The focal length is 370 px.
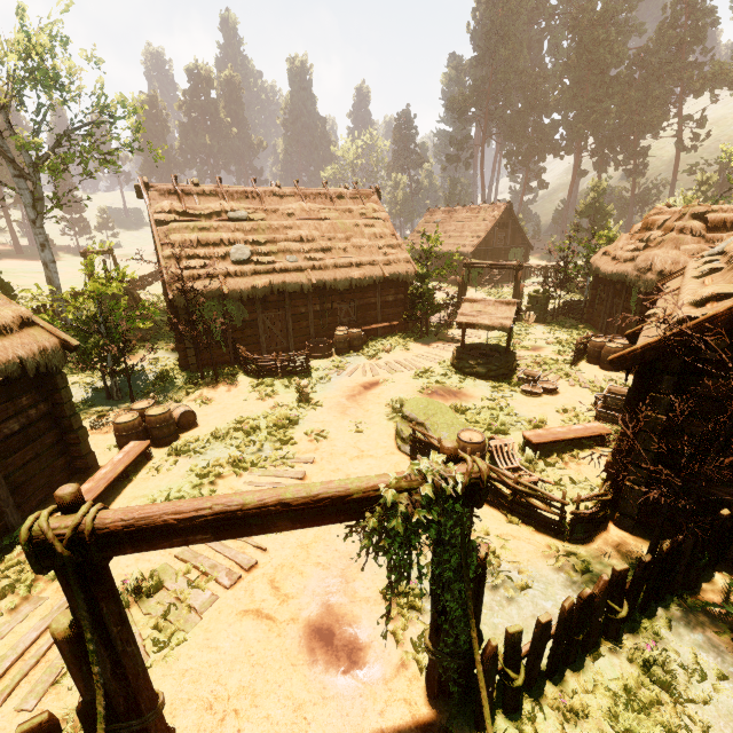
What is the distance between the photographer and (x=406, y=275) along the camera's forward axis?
20109mm

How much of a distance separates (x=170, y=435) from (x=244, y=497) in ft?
28.9

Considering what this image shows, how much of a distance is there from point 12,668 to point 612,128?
72.2 metres

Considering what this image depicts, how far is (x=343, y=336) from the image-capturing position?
57.3ft

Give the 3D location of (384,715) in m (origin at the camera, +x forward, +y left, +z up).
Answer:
(4.68, -0.23, -4.45)

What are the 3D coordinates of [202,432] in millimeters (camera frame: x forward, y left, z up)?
(11227, 5034, -2017)

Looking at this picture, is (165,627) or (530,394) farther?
(530,394)

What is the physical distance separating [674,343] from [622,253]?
15.4 metres

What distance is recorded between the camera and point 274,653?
17.8ft

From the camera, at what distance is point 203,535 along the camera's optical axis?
3105 mm

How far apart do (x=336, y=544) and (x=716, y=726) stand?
5727 mm

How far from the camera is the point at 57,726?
3.64 m

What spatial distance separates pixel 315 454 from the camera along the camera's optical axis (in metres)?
10.1

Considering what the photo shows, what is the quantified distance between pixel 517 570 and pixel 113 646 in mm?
5831

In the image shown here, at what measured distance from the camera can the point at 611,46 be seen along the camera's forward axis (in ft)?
154

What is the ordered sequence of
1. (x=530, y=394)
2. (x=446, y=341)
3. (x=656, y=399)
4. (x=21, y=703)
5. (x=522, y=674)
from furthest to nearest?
(x=446, y=341) → (x=530, y=394) → (x=656, y=399) → (x=21, y=703) → (x=522, y=674)

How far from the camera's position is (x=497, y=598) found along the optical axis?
594cm

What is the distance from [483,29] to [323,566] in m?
74.8

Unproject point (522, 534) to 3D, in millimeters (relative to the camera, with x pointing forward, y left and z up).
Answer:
(7117, -3036, -3258)

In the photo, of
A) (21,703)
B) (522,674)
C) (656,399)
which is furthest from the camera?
(656,399)

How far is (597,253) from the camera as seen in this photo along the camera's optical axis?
20.7 m

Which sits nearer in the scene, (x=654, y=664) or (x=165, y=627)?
(x=654, y=664)

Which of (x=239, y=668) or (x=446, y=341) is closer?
(x=239, y=668)
